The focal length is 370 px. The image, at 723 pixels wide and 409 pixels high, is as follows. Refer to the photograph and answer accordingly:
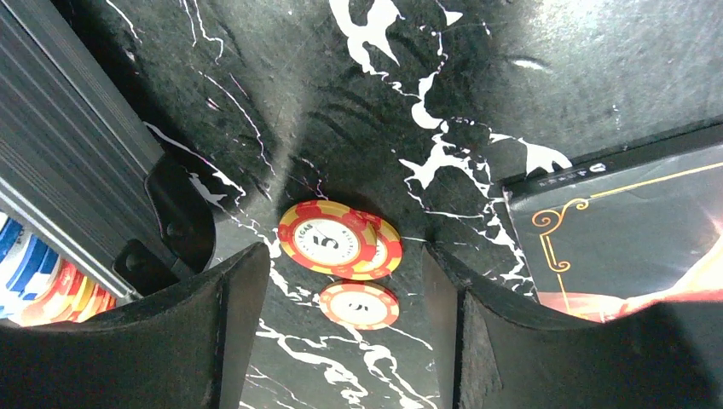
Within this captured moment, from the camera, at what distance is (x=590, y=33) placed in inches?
3.58

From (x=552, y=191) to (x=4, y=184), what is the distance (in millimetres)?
142

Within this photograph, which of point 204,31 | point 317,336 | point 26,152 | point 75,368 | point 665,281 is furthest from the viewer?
point 317,336

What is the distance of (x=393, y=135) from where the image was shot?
0.387 ft

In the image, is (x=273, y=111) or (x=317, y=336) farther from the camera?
(x=317, y=336)

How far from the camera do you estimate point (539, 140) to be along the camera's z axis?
0.368 ft

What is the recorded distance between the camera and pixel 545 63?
0.10 metres

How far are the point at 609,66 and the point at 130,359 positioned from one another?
125 millimetres

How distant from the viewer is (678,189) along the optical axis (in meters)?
0.11

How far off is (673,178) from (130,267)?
6.19 inches

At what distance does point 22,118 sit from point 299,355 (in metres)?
0.19

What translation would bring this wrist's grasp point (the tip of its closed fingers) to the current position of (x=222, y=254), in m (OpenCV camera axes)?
(-0.058, 0.004, 0.024)

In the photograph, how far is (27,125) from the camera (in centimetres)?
8.4

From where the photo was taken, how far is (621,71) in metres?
0.10

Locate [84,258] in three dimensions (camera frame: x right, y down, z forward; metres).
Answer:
(-0.071, 0.013, 0.094)

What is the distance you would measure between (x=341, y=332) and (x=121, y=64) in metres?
0.16

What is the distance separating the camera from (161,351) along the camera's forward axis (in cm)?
7.0

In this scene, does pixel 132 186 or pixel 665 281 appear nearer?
pixel 132 186

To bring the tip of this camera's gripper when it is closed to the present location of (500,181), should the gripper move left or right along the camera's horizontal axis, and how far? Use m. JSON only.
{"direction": "right", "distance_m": 0.055}

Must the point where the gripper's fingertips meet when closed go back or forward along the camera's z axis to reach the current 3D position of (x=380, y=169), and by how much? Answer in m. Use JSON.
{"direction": "back", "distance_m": 0.021}

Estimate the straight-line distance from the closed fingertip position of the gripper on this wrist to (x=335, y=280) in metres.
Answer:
0.03

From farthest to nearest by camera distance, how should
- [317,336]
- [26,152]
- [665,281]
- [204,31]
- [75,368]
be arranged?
[317,336]
[665,281]
[204,31]
[26,152]
[75,368]

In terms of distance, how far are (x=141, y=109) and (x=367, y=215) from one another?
8.6 centimetres

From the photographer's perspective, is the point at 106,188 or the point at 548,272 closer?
the point at 106,188

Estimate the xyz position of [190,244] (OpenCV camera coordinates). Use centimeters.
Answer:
(-5.8, 1.2, 12.5)

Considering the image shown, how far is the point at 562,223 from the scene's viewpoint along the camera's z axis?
12.2 centimetres

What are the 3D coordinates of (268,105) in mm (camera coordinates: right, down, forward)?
(-30, -33, 117)
